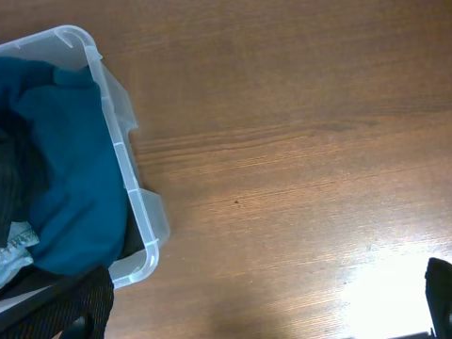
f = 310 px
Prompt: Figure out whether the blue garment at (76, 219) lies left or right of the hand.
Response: Left, that's it.

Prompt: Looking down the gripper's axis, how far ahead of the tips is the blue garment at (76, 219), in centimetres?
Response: It's 20.1 centimetres.

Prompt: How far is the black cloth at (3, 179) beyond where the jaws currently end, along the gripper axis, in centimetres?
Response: Close to 20.1 centimetres.

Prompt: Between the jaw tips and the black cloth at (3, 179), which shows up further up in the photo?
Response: In the photo, the black cloth at (3, 179) appears further up.

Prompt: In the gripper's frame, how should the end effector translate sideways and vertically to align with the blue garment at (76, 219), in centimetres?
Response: Go 19.5 centimetres left and 11.5 centimetres down.

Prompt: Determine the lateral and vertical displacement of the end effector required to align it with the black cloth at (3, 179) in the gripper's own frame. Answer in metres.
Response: Go 0.259 metres left and 0.066 metres down.

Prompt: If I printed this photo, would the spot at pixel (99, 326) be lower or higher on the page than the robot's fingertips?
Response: The spot at pixel (99, 326) is lower in the photo.

